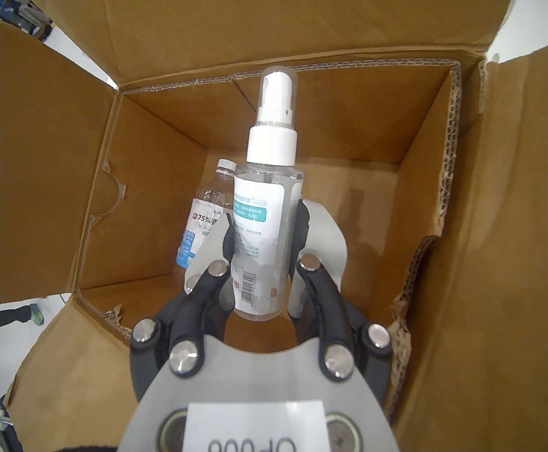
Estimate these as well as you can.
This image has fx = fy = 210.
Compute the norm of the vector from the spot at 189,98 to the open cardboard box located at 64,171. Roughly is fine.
I'd say 14 centimetres.
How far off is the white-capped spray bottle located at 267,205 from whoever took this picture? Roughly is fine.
Its depth is about 10 centimetres.
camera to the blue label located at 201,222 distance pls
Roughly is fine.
Roughly 27 centimetres from the viewpoint.
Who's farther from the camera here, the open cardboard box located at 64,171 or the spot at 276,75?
The open cardboard box located at 64,171 lies farther out.
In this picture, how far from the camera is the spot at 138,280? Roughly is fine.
The spot at 138,280 sits about 28 centimetres away.
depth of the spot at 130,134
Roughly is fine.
23 centimetres, roughly.
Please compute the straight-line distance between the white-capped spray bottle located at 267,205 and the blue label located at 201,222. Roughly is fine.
Approximately 19 centimetres.
